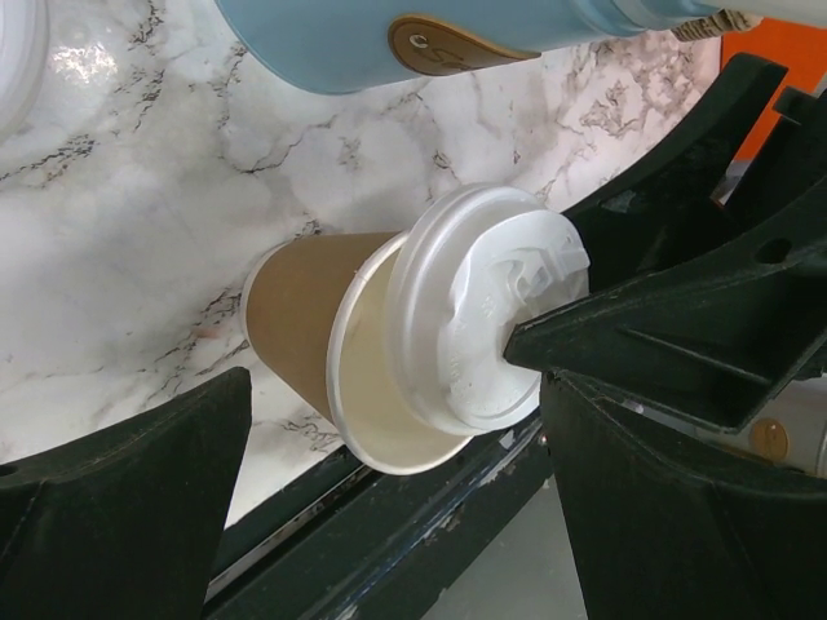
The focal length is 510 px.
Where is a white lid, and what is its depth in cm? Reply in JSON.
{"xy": [489, 261], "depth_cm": 15.4}
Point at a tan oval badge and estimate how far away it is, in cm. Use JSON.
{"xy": [434, 48], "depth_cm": 15.5}
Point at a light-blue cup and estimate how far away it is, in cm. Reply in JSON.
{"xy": [326, 45], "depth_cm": 17.7}
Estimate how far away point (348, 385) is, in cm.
15.2
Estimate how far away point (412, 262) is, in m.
0.149
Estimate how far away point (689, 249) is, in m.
0.208
